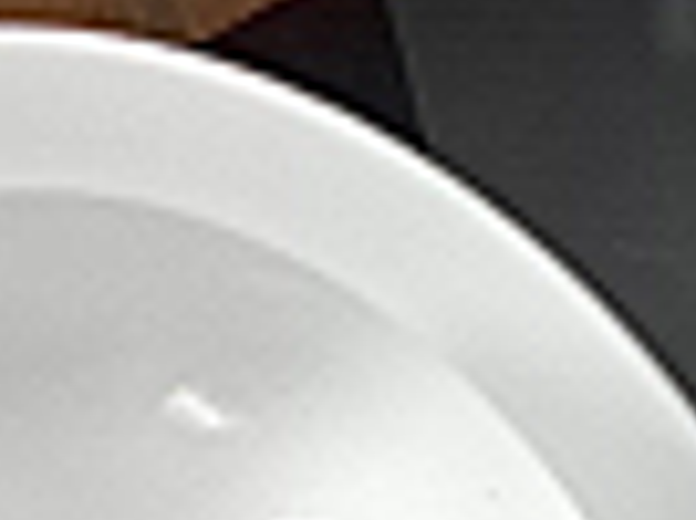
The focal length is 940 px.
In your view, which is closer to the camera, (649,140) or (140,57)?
(140,57)

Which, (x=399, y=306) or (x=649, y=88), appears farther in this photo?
(x=649, y=88)

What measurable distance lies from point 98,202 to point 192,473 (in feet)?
0.149

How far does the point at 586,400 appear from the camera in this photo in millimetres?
115

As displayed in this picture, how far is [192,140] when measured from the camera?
13.1 centimetres

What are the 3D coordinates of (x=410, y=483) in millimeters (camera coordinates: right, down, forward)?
(10, 35, 147)

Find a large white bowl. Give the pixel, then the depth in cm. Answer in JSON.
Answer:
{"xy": [161, 462], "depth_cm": 15.8}

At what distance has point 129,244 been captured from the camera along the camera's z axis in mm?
148

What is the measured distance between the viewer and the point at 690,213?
38.9 centimetres

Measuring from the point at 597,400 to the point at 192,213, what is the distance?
0.063 metres

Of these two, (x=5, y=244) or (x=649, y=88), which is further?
(x=649, y=88)

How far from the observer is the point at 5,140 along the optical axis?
0.140m

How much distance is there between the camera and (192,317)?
0.503 ft

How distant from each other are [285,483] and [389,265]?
0.148ft

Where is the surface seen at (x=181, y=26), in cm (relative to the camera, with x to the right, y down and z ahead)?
(-14.6, -21.3, 90.8)

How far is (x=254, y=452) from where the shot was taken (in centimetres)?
15.5

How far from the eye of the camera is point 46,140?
0.138m
